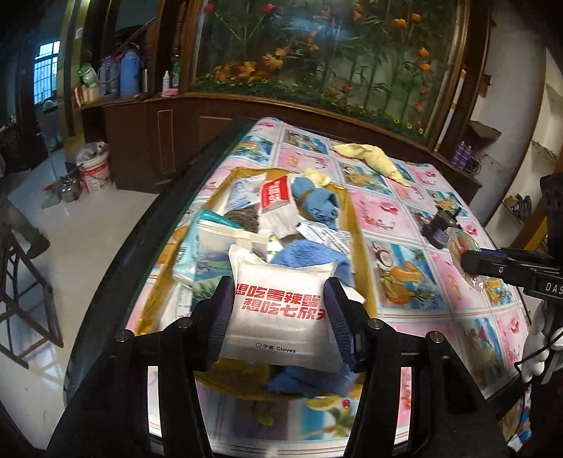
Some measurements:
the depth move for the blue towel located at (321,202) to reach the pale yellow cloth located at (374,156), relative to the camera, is farther
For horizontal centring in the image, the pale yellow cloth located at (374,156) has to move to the left.
